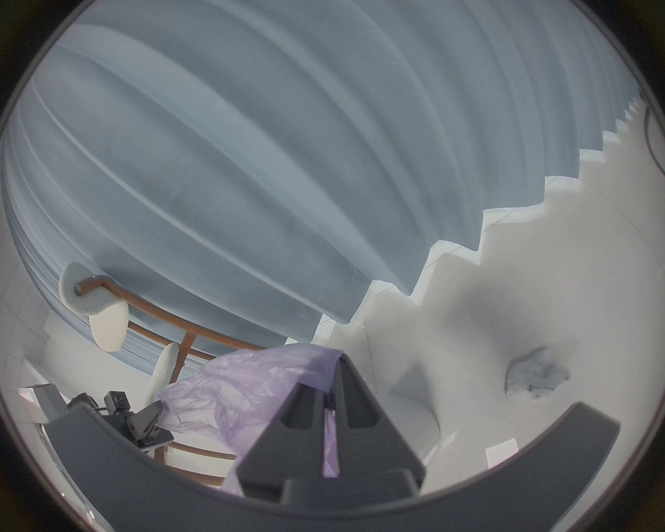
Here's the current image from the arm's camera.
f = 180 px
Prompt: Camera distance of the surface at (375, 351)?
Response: 42.8 centimetres.

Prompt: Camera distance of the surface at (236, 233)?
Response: 32.1 centimetres.

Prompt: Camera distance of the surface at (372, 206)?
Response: 31.2 centimetres.

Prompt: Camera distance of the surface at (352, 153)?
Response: 25.9 centimetres.

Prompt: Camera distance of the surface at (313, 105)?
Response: 20.3 centimetres.

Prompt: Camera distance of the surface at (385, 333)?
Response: 43.8 centimetres.

